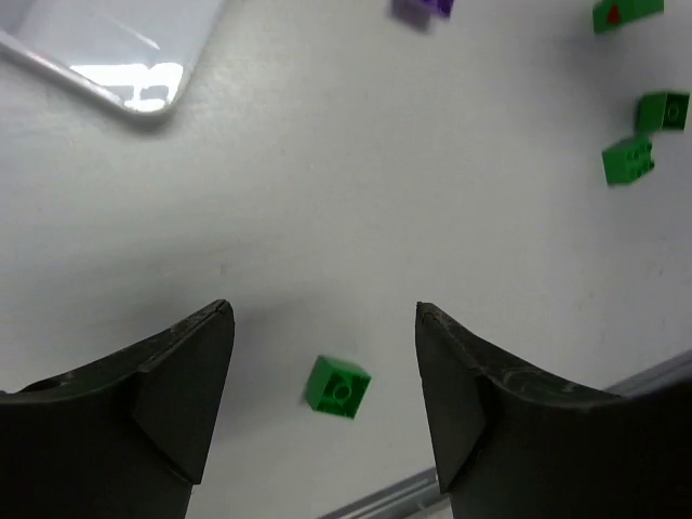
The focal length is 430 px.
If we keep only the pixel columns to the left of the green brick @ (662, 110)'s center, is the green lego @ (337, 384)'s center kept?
yes
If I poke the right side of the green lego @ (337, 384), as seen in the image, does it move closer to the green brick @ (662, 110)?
no
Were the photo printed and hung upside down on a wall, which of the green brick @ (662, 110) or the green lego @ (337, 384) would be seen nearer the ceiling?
the green lego
